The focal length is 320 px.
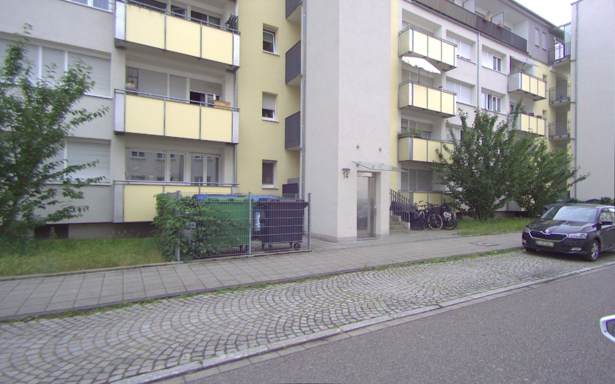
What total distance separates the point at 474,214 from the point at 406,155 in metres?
4.64

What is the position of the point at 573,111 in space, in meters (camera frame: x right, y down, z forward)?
(20.43, -6.17, 24.46)

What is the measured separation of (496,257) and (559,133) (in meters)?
23.5

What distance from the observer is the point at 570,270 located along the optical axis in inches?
279

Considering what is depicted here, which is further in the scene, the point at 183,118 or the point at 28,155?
the point at 183,118

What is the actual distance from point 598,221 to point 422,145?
30.0 feet

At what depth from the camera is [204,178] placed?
1275 cm

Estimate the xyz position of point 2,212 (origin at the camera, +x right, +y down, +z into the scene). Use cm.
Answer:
(-667, 38, 684)

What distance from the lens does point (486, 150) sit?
52.4ft

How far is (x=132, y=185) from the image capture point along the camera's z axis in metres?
10.0

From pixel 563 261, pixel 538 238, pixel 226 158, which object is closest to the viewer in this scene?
pixel 563 261

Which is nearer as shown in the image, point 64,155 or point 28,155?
point 28,155

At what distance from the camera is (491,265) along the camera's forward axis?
7.34 metres

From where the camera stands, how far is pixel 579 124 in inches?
947

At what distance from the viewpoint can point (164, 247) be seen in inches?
274

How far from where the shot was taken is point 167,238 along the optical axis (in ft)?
22.8

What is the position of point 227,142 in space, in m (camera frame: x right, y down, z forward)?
(-3.15, -1.89, 12.05)

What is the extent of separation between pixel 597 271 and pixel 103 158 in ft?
46.3

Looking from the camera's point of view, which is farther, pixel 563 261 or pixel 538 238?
pixel 538 238

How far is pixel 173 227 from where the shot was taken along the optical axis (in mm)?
6778

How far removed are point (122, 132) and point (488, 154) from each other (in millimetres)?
17188

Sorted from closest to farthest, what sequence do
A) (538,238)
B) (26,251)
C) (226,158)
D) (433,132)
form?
(26,251), (538,238), (226,158), (433,132)

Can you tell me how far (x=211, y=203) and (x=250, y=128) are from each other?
6252mm
